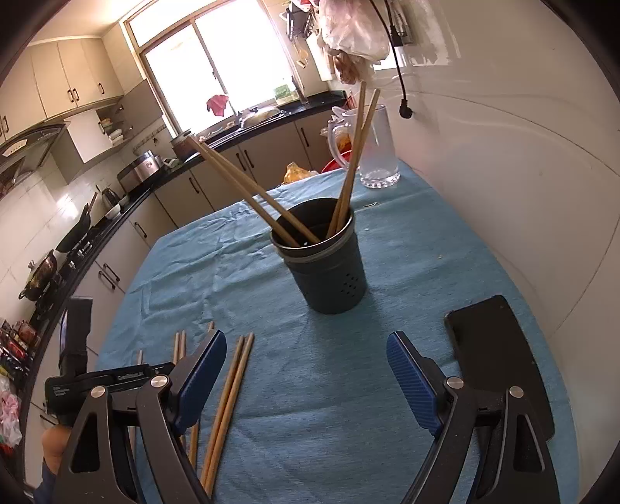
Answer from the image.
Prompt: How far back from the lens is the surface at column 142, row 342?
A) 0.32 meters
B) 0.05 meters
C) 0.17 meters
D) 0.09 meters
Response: A

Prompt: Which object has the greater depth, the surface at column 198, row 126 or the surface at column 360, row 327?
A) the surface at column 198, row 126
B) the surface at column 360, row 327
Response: A

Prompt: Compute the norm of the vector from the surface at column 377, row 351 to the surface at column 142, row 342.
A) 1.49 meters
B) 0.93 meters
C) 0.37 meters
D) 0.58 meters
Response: C

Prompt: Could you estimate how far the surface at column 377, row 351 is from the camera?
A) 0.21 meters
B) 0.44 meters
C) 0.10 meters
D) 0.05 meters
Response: A

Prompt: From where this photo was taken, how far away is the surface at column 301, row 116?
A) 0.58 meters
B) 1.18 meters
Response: B

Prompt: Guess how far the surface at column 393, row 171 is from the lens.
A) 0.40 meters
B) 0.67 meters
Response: A

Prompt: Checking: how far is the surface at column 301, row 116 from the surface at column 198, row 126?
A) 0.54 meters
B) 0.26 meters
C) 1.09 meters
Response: C

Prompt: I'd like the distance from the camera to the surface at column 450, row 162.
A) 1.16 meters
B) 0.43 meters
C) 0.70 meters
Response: B

